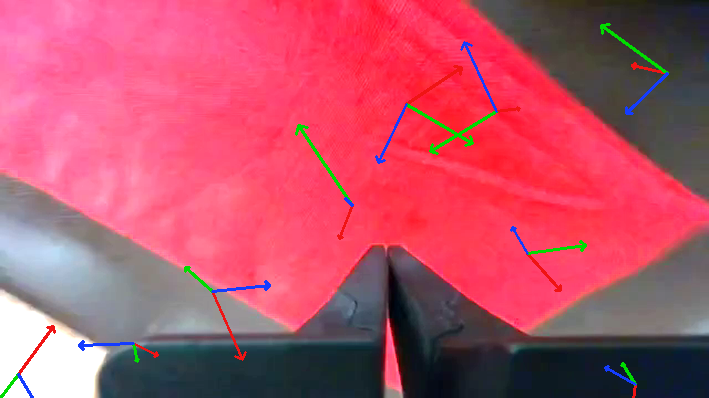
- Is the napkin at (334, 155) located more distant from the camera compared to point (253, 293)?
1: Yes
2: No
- 2
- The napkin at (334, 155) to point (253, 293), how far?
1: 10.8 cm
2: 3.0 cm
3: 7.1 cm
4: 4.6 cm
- 3
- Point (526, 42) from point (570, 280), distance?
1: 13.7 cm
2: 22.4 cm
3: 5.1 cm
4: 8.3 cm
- 4
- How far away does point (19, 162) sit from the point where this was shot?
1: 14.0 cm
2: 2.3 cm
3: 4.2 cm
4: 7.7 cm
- 1
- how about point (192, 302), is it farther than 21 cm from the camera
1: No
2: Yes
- 1
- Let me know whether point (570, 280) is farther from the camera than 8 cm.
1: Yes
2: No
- 1
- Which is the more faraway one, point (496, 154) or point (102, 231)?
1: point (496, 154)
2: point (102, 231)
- 2
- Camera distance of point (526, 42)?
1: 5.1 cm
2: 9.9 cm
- 2
